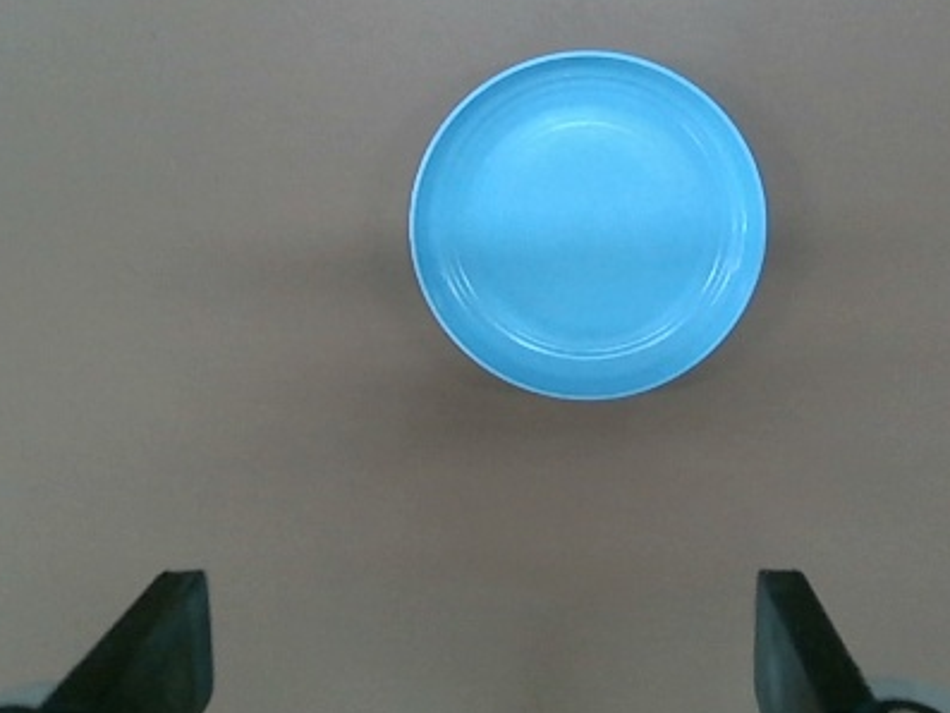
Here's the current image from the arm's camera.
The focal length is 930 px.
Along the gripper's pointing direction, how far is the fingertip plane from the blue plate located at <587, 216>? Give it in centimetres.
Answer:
Around 37.1 cm forward.
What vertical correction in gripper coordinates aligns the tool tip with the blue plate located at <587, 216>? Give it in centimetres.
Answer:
Shift 4.3 cm up.
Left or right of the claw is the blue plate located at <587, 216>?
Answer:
I'm going with right.
